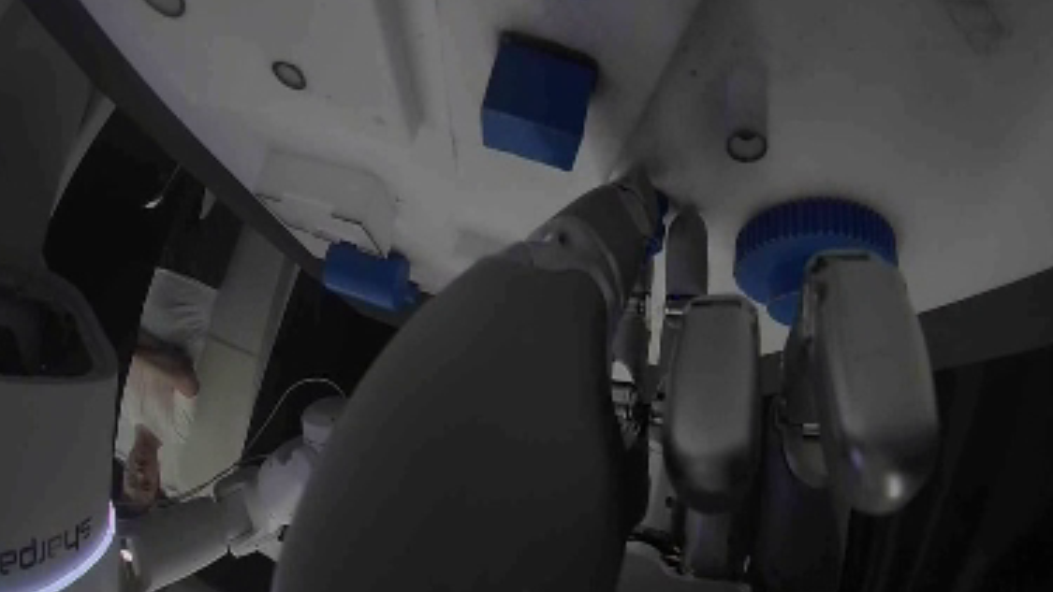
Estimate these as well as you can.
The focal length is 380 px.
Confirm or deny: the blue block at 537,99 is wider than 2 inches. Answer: No.
